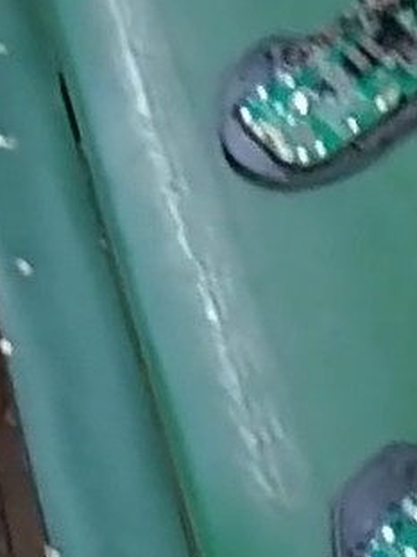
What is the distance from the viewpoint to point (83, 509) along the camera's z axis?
38.1cm

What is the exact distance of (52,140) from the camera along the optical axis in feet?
1.525

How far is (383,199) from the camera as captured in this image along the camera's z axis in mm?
465

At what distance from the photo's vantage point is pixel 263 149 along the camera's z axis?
18.01 inches

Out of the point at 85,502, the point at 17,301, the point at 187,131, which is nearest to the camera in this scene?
the point at 85,502

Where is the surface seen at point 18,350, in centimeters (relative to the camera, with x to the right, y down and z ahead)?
(-7.5, 2.8, 41.2)

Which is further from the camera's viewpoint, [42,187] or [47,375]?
[42,187]

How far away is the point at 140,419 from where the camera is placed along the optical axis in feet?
1.339

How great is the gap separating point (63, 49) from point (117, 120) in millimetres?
47

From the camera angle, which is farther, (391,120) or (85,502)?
(391,120)

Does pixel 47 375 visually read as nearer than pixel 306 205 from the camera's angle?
Yes

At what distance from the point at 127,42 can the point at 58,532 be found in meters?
0.230

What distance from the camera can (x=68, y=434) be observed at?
39.7 centimetres

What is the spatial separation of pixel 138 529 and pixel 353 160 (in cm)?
18.7

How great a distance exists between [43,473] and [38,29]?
0.215 meters

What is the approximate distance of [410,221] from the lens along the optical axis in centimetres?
46.5

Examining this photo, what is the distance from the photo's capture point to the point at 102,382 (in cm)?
41.3

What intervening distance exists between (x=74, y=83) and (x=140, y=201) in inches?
2.75

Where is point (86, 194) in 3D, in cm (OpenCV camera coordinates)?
(-5.2, -3.6, 45.5)

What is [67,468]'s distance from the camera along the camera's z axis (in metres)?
0.388

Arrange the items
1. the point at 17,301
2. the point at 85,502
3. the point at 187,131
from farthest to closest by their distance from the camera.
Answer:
the point at 187,131
the point at 17,301
the point at 85,502

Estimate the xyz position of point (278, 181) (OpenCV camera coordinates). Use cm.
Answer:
(3.0, -4.1, 45.5)

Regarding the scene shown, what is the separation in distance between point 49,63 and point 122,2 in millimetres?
47
